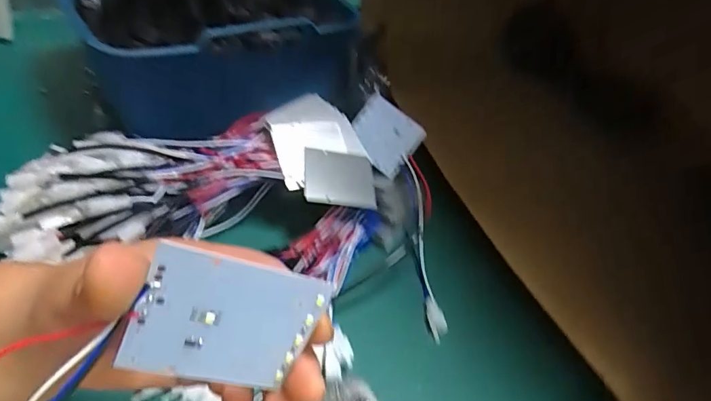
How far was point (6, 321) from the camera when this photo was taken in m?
0.24

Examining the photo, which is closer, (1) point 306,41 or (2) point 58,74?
(1) point 306,41

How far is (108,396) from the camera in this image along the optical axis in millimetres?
328

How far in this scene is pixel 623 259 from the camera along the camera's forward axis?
727 mm

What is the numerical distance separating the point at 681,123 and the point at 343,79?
0.46 metres

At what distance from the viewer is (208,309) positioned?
18.8 centimetres

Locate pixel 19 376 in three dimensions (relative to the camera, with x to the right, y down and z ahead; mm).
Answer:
(-167, 87, 244)

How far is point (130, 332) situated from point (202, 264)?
0.04m

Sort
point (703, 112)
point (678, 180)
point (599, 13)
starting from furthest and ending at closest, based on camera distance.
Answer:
point (599, 13) → point (678, 180) → point (703, 112)

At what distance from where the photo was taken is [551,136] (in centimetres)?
67.0

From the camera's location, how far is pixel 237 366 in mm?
204

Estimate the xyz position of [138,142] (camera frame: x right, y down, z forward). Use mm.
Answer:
(-201, -54, 445)

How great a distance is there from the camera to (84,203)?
15.56 inches

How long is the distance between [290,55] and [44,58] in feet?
1.27

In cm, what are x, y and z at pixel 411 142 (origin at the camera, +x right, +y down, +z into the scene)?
(6.0, -6.2, 49.3)

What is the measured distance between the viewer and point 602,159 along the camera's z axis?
663mm

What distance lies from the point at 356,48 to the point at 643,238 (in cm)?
54.6

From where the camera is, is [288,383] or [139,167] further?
[139,167]

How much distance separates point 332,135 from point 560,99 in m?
0.38

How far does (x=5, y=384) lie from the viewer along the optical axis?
244 mm

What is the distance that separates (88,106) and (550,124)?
2.007 ft

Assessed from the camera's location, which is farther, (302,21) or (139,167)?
(302,21)

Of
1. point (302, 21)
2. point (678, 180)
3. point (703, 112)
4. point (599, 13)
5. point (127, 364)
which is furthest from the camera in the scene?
point (599, 13)
